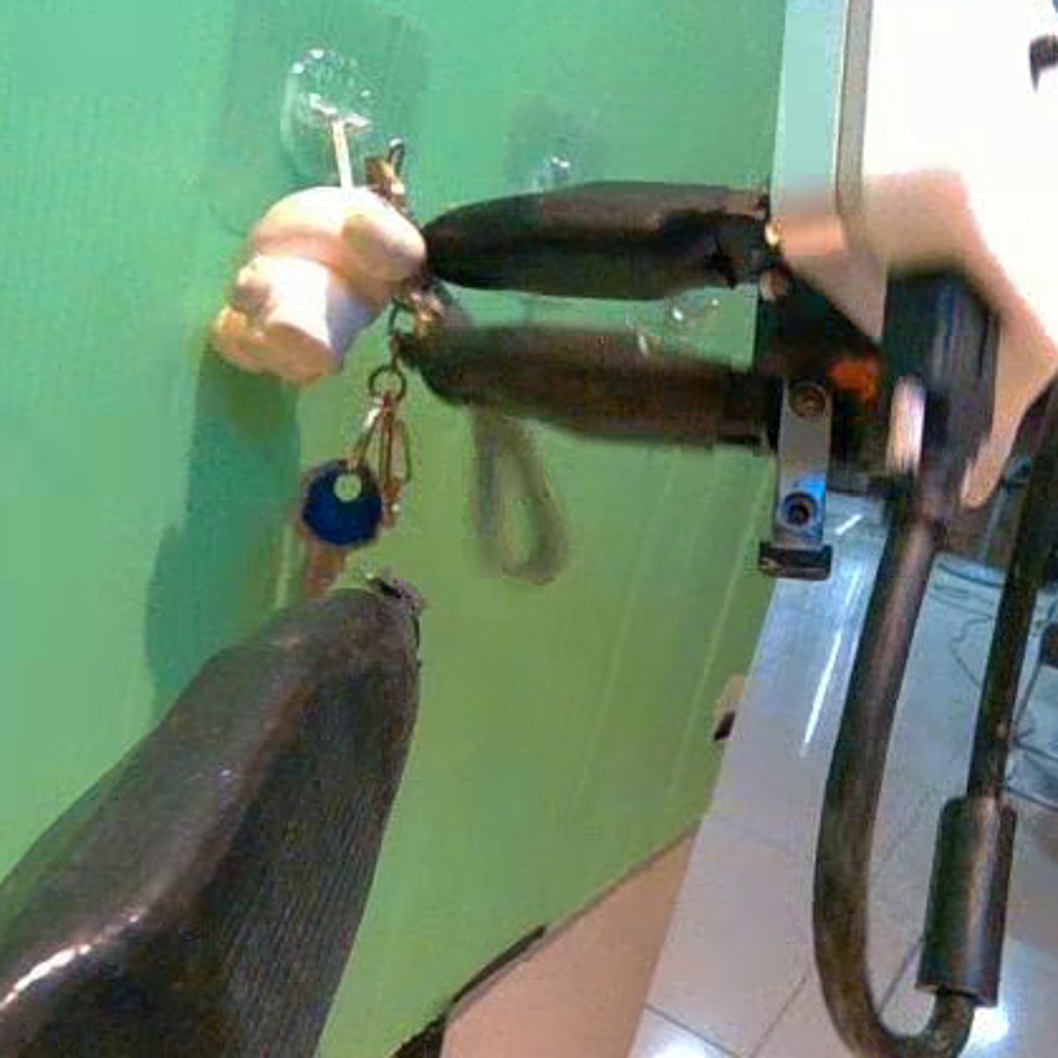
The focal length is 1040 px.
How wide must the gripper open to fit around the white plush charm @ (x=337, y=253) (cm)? 2.8 centimetres.
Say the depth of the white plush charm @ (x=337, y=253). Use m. 0.199 metres.
